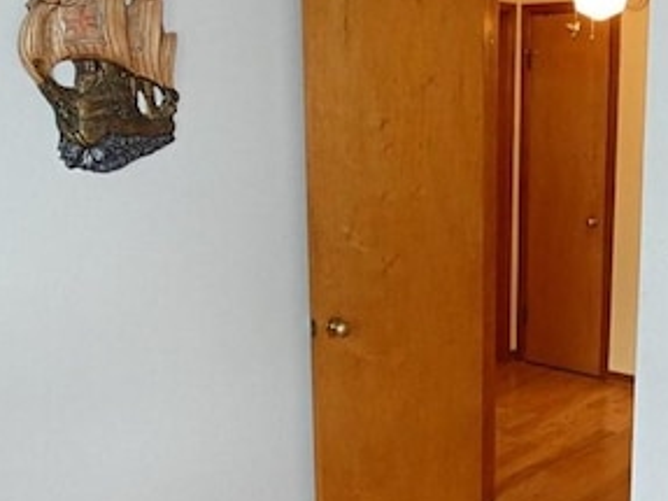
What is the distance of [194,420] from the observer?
260 cm

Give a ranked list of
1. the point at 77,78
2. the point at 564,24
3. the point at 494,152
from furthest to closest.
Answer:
the point at 564,24 > the point at 494,152 > the point at 77,78

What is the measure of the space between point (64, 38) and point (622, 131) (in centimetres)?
331

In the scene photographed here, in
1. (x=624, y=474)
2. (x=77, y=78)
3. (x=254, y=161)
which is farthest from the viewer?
(x=624, y=474)

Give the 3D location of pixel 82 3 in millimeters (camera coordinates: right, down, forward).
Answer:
(-562, -558, 2196)

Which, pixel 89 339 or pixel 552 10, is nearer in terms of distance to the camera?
pixel 89 339

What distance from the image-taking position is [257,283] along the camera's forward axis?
2.70 metres

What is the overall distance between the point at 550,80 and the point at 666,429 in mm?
2945

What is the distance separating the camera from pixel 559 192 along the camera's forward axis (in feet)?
16.4

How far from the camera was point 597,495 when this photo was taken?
355cm

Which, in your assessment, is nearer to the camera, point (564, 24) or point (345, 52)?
point (345, 52)

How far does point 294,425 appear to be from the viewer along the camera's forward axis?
9.37 ft

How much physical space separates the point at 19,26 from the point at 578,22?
3.37 m

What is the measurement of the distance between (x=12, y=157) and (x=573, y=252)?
347 cm

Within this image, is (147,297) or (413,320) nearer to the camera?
(147,297)

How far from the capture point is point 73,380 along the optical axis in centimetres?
233

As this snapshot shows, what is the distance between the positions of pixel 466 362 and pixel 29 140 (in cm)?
165

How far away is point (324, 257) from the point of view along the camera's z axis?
2.76 metres

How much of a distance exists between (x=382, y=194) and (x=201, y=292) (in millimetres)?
640

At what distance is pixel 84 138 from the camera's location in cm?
226

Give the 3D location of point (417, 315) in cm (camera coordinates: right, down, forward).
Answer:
(27, 21, 301)

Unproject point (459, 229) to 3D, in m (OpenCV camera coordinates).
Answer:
(0.42, -0.07, 3.08)

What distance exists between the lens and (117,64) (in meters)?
2.27
